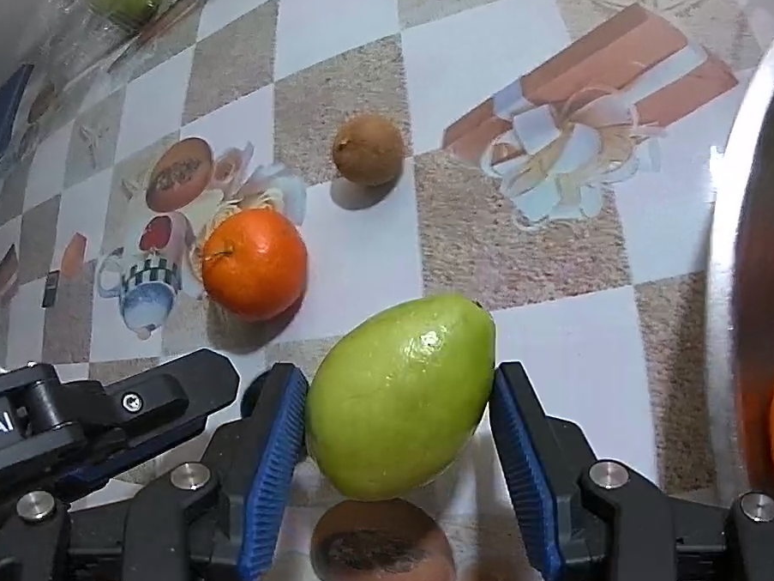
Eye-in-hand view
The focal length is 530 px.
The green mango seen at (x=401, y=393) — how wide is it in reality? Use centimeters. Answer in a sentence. The estimated width of the green mango seen at (x=401, y=393) is 4 centimeters.
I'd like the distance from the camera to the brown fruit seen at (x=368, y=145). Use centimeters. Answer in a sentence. The brown fruit seen at (x=368, y=145) is at a depth of 17 centimeters.
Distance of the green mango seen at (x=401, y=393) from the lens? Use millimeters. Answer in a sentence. The estimated depth of the green mango seen at (x=401, y=393) from the camera is 105 millimeters.
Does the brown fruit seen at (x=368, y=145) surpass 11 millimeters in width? yes
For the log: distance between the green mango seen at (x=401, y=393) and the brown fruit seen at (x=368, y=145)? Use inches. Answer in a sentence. The estimated distance from the brown fruit seen at (x=368, y=145) to the green mango seen at (x=401, y=393) is 4 inches.
